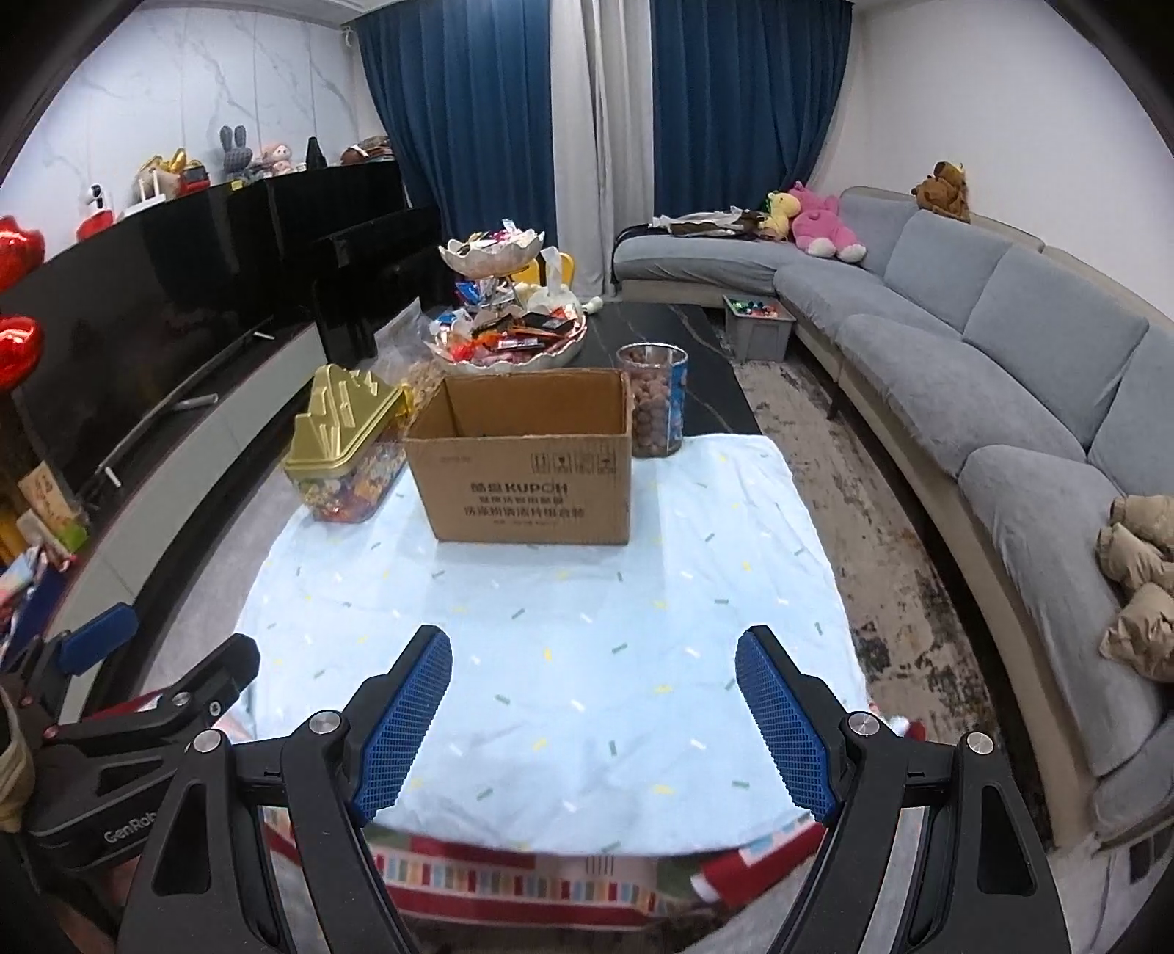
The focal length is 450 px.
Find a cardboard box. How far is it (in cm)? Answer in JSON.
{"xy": [511, 459], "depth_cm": 43.4}
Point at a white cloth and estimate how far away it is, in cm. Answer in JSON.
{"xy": [613, 197], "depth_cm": 225.1}
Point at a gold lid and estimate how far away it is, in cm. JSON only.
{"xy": [352, 405], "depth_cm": 54.0}
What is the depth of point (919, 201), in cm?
134.0
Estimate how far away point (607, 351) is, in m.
0.929
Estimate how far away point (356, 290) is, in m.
1.752
